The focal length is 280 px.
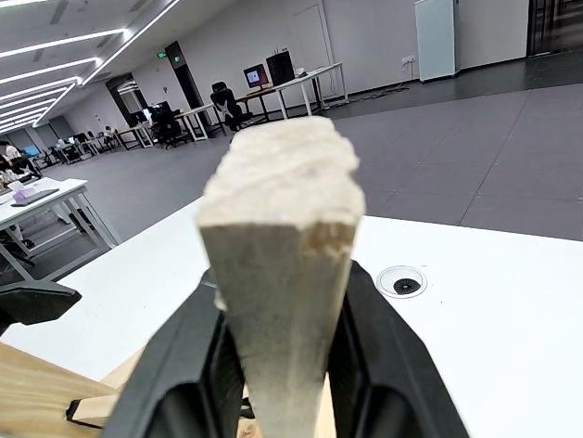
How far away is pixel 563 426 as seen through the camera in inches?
7.25

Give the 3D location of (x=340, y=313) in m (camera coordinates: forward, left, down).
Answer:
(0.064, -0.011, 0.022)

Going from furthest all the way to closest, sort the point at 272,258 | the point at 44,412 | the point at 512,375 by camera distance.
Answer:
the point at 512,375
the point at 44,412
the point at 272,258

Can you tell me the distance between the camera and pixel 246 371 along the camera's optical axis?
0.069 meters

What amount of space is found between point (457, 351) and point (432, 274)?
4.09 inches

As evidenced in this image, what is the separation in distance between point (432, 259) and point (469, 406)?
0.588ft

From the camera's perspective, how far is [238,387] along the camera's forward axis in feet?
0.220

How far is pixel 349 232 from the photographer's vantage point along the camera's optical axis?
54 millimetres

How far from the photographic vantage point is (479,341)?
10.01 inches

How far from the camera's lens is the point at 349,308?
64 mm

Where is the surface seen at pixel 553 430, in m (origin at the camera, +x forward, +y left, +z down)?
(0.184, -0.184, 0.148)

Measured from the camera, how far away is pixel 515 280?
0.979 ft

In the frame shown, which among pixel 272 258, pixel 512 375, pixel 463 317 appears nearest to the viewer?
pixel 272 258

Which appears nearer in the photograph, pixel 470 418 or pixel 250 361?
pixel 250 361

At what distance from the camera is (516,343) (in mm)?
243

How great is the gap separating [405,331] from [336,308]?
16 millimetres

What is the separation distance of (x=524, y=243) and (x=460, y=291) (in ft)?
0.365

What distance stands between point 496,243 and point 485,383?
7.50 inches

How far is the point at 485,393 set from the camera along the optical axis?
216 millimetres

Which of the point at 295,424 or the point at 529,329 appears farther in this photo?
the point at 529,329

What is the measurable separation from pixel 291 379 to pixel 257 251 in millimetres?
41

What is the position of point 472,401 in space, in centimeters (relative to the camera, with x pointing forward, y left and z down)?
(21.5, -14.3, 14.5)

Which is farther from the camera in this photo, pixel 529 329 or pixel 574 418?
pixel 529 329
